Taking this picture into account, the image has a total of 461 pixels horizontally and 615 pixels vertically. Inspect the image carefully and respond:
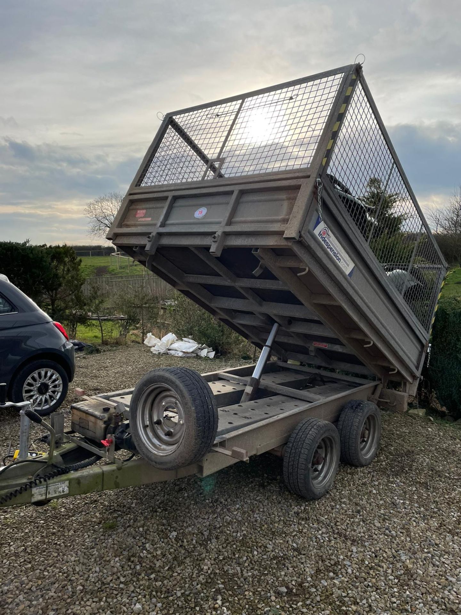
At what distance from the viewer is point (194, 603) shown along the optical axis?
9.23 ft

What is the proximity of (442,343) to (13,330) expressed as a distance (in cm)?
580

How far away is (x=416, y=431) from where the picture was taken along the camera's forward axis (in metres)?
5.91

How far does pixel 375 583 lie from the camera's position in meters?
3.06

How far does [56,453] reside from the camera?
10.8 ft

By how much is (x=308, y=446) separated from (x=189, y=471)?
1.16 m

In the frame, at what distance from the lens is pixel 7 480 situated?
2.85m

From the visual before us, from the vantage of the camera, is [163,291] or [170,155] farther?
[163,291]

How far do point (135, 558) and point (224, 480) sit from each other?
1.33m

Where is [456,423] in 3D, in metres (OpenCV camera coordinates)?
(3.17, 1.64, 6.24)

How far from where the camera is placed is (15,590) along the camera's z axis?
2.88 metres

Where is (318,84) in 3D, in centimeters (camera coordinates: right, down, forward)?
(74, -188, 375)

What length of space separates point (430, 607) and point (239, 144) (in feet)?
12.7

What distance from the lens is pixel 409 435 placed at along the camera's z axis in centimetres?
580

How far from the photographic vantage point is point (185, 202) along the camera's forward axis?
4.22 metres

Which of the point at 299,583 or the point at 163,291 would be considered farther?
the point at 163,291

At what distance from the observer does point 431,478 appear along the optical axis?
4.67 metres

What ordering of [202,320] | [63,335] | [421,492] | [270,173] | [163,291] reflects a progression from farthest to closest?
[163,291] > [202,320] > [63,335] > [421,492] > [270,173]

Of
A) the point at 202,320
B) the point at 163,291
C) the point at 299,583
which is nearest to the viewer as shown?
the point at 299,583

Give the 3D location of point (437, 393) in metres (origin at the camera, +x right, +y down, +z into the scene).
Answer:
(3.06, 1.27, 6.57)

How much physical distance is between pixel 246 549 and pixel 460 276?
1705cm

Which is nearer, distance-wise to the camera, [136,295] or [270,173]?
[270,173]

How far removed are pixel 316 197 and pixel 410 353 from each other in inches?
109
